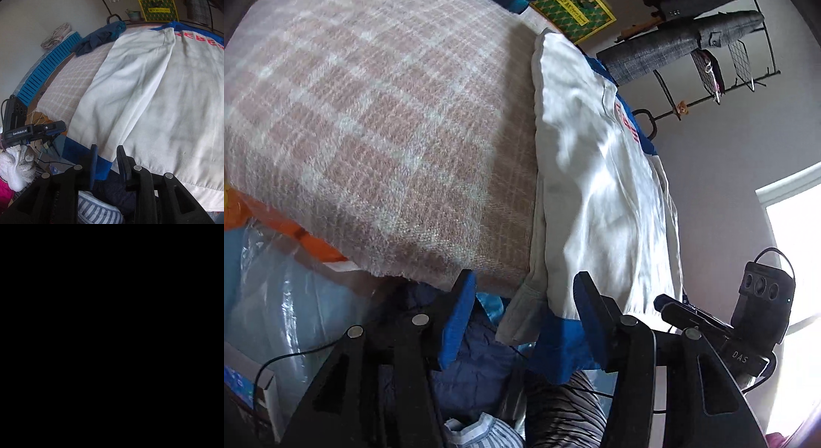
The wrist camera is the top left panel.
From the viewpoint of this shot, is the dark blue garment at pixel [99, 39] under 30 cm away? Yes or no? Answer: no
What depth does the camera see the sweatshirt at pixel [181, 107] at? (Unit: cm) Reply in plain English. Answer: In this image, the depth of the sweatshirt at pixel [181, 107] is roughly 15 cm.
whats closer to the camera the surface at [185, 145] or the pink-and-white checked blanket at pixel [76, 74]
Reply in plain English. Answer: When the surface at [185, 145] and the pink-and-white checked blanket at pixel [76, 74] are compared by distance to the camera, the closer is the surface at [185, 145].
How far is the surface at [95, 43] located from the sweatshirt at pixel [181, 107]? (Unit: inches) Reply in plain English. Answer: As the crow flies, the surface at [95, 43] to the sweatshirt at pixel [181, 107] is 19 in.
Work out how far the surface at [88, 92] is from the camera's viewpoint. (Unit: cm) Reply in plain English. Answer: In this image, the depth of the surface at [88, 92] is roughly 23 cm.
